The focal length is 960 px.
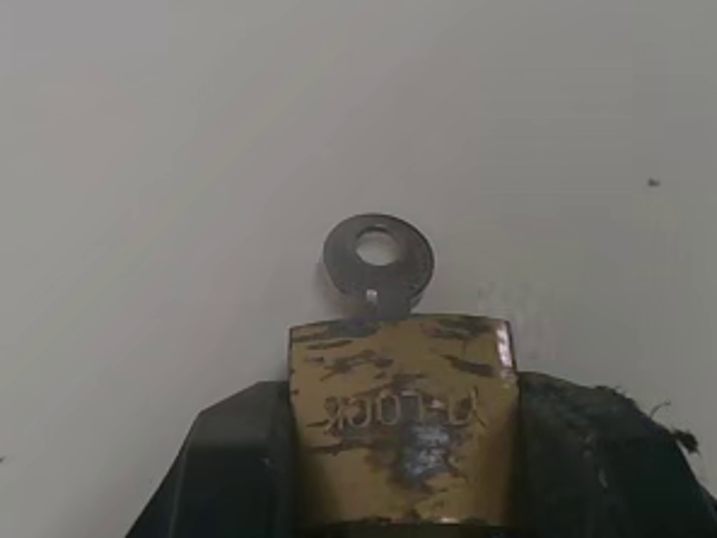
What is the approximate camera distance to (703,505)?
6.9cm

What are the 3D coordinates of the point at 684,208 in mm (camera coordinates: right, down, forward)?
(40, -7, 120)

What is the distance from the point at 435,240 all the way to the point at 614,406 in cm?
4.0

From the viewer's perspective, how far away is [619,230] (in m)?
0.118

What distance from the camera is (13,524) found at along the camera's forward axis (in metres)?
0.098

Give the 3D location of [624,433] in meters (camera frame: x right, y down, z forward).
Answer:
(0.021, 0.013, 0.077)

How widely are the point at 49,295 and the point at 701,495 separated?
7.6cm

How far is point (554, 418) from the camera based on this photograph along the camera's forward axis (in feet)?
0.272

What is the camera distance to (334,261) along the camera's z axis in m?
0.111

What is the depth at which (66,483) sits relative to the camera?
0.329ft

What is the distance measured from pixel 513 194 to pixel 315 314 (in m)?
0.030

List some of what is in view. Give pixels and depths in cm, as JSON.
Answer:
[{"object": "key", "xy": [377, 259], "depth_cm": 11.4}, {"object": "brass padlock", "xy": [401, 425], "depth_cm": 8.9}]

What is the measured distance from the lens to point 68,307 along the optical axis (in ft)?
0.366

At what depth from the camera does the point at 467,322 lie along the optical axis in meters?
0.096

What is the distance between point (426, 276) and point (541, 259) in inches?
0.62
